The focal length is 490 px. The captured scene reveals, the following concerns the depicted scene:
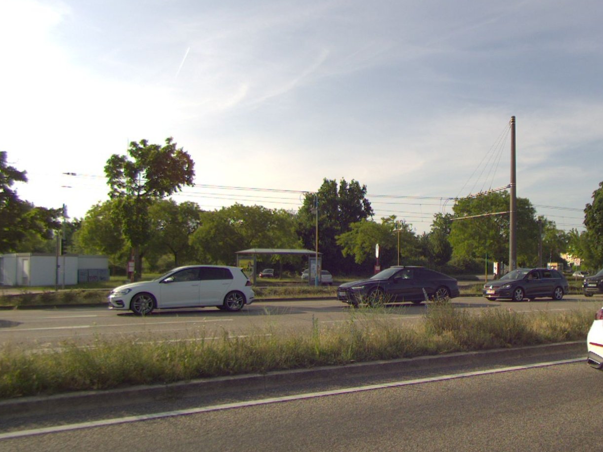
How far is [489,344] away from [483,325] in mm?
307

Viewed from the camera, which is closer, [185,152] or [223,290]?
[223,290]

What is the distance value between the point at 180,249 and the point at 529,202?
122ft

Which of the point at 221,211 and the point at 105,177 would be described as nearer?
the point at 105,177

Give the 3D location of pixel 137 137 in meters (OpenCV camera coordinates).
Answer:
(-6.66, -3.50, 21.57)

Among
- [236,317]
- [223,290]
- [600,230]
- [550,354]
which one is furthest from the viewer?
[600,230]

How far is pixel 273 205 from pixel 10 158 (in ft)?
91.7

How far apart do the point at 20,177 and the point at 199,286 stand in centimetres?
1331

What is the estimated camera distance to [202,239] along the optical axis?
4504 centimetres

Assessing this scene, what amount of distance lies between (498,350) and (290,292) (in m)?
17.1

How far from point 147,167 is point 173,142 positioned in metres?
1.51

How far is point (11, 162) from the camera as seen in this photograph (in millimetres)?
23444

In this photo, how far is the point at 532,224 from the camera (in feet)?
164

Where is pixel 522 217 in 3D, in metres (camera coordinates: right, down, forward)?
(22.39, -0.92, 47.03)

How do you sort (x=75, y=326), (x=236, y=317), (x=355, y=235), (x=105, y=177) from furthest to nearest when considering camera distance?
(x=355, y=235) → (x=105, y=177) → (x=236, y=317) → (x=75, y=326)

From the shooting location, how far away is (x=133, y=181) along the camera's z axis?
2188 cm

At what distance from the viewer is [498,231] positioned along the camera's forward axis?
50252 mm

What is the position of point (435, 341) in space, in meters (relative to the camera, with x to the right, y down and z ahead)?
(1.92, 1.60, 6.73)

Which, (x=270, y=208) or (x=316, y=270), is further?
(x=270, y=208)

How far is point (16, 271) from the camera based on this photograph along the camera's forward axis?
46.4 meters

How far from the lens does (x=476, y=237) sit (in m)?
48.2

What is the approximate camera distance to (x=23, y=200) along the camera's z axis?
23.6 meters

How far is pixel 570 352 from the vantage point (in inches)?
155
